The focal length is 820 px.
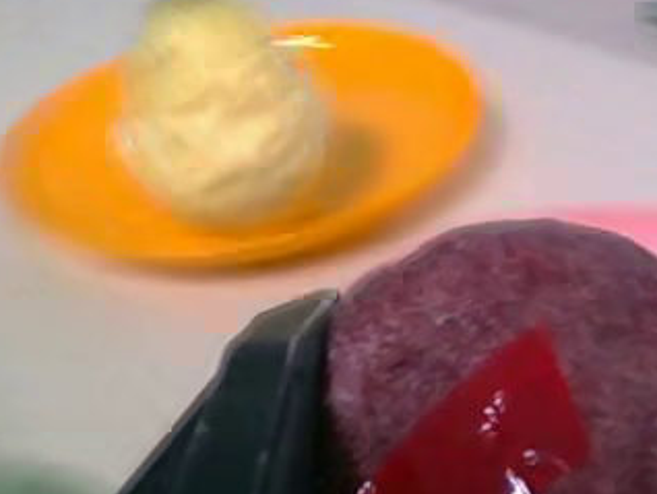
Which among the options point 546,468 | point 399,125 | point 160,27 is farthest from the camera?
point 399,125

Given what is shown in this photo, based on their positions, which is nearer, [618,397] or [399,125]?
[618,397]

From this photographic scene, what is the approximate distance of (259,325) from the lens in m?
0.082

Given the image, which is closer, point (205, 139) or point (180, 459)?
point (180, 459)

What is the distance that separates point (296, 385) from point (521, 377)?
0.76 inches

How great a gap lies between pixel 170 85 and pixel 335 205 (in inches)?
2.91

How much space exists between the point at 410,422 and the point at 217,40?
0.743 feet

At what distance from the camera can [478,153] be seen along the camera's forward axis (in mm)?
326

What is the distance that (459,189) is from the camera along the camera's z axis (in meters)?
0.308

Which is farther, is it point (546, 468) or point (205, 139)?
point (205, 139)

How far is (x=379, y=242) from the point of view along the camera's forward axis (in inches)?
11.36

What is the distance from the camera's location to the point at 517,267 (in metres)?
0.075

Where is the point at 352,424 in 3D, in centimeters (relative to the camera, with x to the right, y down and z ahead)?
(0.2, 1.5, 7.1)

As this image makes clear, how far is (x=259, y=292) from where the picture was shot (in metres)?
0.279

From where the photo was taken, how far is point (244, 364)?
7.4 centimetres

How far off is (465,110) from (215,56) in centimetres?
11.9

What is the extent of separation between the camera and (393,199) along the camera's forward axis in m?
0.298

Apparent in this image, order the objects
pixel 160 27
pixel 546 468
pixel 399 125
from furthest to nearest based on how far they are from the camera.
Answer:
pixel 399 125 → pixel 160 27 → pixel 546 468

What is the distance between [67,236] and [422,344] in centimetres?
26.6

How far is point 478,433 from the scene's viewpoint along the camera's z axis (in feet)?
0.211

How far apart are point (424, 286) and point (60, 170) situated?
0.313 m

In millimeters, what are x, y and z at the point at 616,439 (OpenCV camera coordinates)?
(23, 15, 62)

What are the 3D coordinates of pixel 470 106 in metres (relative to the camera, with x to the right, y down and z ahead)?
(0.061, -0.060, 0.346)
